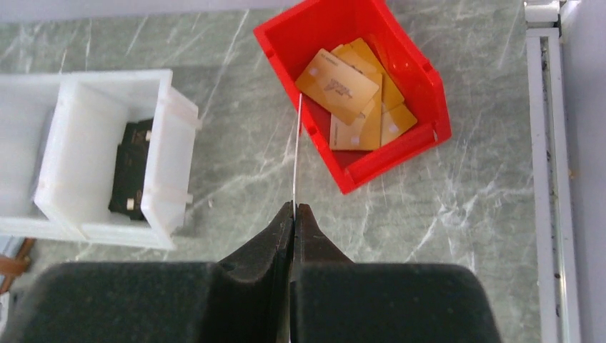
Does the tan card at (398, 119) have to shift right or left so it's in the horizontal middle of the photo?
left
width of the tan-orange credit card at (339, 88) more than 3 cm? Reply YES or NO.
YES
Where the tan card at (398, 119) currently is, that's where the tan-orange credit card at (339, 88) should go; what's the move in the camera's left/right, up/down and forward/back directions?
right by 6.1 cm, down by 3.6 cm, back by 1.4 cm
